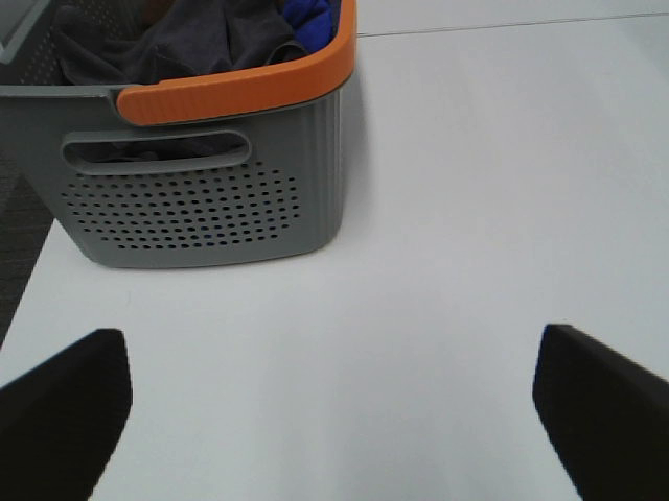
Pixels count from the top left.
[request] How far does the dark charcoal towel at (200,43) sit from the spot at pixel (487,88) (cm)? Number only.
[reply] 32.8
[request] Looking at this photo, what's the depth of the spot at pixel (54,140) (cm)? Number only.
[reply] 33.0
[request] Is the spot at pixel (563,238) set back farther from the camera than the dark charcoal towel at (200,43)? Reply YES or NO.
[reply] NO
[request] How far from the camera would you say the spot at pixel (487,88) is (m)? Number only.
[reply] 0.607
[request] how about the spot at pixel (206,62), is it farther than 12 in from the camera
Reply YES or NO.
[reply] YES
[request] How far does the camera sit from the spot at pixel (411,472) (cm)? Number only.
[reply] 33.3
